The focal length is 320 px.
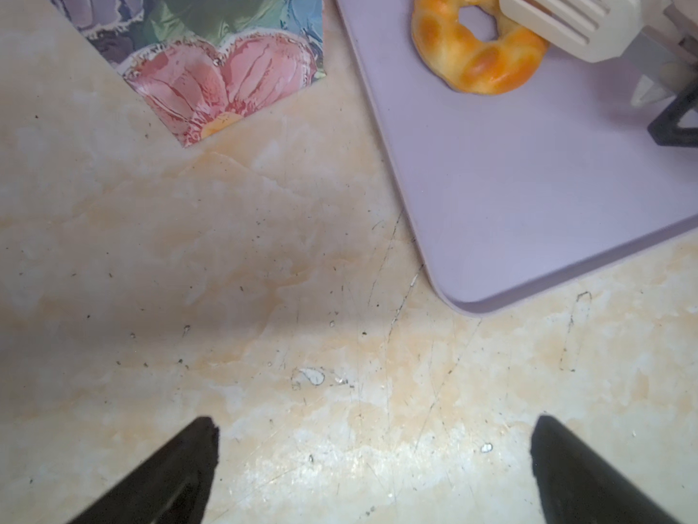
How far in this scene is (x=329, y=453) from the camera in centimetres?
21.1

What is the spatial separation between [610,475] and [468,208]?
18.2 cm

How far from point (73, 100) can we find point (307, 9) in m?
0.17

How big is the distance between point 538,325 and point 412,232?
0.11 m

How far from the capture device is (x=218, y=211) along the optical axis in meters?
0.22

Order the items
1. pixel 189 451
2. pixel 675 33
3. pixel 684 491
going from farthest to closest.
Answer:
pixel 684 491 → pixel 675 33 → pixel 189 451

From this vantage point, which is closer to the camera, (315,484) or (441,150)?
(315,484)

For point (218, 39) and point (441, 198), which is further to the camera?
point (441, 198)

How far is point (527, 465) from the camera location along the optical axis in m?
0.22

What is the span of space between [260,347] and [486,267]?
16.2 cm

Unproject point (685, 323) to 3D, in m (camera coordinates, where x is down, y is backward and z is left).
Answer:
(0.044, -0.230, -0.259)

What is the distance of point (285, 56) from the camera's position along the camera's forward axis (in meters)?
0.20

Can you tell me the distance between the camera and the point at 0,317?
8.28 inches

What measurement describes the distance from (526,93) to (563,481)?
0.823ft

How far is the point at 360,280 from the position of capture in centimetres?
22.2

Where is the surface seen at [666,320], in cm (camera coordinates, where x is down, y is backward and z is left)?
(4.2, -22.9, -24.2)

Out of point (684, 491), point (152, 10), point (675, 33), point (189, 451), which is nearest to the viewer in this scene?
point (189, 451)

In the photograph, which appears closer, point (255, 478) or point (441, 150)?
point (255, 478)

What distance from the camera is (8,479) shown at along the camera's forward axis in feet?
0.67

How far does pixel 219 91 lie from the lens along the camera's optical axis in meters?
0.20

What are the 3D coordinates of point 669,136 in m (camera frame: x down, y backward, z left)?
(-0.073, -0.184, -0.199)

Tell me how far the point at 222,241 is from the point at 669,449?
1.129 ft

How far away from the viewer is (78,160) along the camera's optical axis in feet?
0.72
